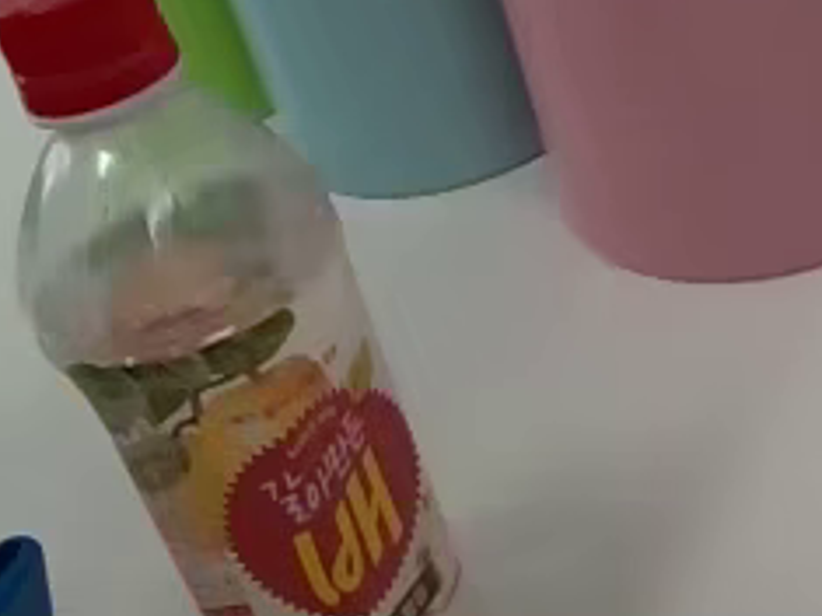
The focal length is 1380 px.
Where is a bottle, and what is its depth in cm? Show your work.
Position in the image: (246, 428)
Edge pixels: (95, 414), (365, 319)
Size in pixels = √((365 - 95)² + (414 - 319)²) = 286 px
Real size ≈ 5.9 cm
Distance = focal length × real size / size in pixels = 1380 × 5.9 / 286 = 28.5 cm
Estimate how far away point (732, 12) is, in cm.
43.6
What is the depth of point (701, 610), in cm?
36.7
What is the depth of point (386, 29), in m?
0.56
